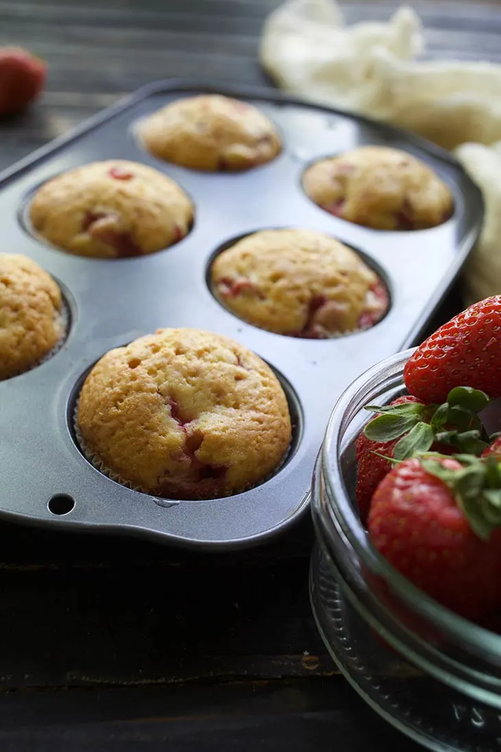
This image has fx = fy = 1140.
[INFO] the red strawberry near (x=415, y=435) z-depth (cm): 30.8
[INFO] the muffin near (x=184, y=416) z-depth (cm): 37.8
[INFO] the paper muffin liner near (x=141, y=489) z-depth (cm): 36.6
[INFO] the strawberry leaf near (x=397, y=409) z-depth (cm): 32.1
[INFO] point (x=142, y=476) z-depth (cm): 36.5
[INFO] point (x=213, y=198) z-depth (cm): 49.7
